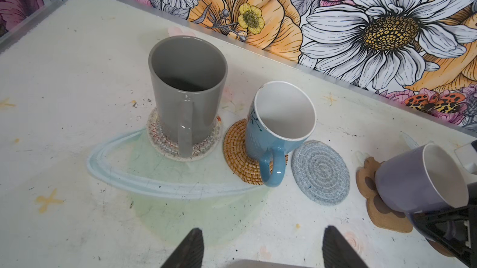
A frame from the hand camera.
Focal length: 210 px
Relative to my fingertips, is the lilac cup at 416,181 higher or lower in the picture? higher
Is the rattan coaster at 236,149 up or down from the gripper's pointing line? down
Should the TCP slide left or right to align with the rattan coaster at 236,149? left
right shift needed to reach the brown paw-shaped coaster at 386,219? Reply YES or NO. YES
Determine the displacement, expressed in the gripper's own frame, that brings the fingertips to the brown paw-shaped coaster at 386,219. 0.207 m to the right, 0.202 m down, 0.176 m forward
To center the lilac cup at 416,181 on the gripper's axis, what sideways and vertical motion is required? 0.214 m to the right, 0.109 m down
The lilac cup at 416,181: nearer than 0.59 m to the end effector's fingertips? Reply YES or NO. YES
